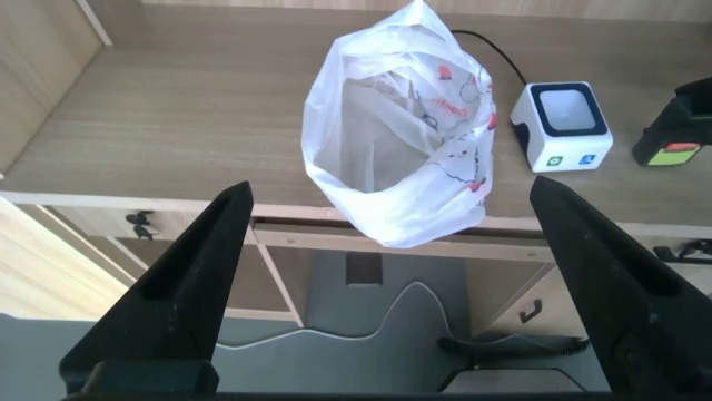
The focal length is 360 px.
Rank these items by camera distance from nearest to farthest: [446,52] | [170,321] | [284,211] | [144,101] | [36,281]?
[170,321] → [284,211] → [446,52] → [144,101] → [36,281]

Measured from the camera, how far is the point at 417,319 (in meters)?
1.088

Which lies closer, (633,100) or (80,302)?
(633,100)

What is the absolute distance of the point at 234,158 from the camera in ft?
1.678

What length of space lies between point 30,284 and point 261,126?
703 mm

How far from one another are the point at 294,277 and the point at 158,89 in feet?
1.626

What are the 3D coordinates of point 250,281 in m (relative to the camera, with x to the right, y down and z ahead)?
(-0.298, 0.201, 1.035)

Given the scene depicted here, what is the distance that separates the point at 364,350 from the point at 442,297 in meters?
0.281

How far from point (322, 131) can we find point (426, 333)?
816 millimetres

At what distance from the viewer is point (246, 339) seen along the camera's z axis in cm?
106.0

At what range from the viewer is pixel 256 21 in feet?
2.298

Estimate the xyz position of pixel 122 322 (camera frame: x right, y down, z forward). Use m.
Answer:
(-0.048, 0.023, 0.076)

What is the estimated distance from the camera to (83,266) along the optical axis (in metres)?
0.698

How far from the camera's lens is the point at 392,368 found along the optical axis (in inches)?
40.08

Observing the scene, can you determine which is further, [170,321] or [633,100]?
[633,100]

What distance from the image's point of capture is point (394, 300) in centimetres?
111.8

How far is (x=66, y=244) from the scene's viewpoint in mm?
622

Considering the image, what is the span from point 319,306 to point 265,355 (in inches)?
7.92

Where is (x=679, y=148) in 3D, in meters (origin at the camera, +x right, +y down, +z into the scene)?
(0.419, -0.080, 0.481)

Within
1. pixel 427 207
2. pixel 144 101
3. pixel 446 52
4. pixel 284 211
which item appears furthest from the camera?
pixel 144 101

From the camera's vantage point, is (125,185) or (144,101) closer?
(125,185)

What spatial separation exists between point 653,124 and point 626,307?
548mm

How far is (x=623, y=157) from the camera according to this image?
528mm
